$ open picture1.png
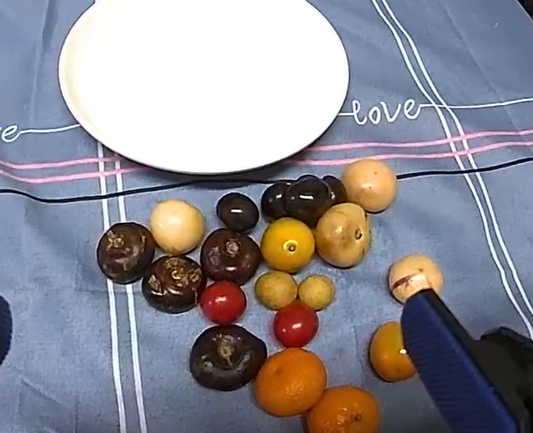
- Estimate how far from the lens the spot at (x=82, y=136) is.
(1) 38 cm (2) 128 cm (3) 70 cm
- 1
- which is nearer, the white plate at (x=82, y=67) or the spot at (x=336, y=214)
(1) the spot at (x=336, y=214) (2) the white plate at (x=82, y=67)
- 1
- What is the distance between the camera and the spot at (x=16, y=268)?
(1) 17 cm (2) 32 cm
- 2
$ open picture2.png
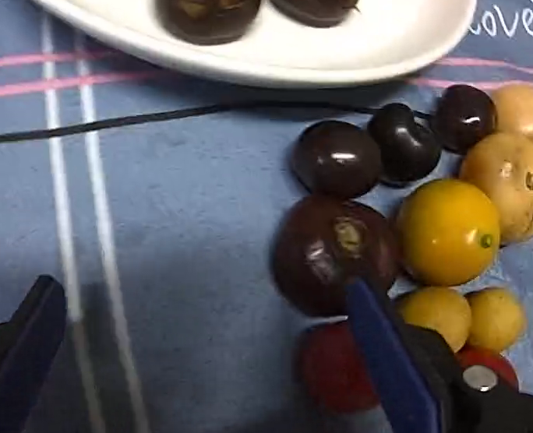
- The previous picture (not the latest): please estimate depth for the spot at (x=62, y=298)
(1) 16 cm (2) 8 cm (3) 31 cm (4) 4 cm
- 3
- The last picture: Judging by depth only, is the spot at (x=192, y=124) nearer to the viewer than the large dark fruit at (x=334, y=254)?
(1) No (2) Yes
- 1
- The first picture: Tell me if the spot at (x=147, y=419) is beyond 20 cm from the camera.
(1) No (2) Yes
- 2
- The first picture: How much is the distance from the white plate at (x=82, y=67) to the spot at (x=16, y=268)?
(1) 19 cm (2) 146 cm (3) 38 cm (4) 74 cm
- 1
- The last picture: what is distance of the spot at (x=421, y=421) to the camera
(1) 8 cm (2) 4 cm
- 1
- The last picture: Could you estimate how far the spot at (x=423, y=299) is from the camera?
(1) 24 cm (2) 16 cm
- 2
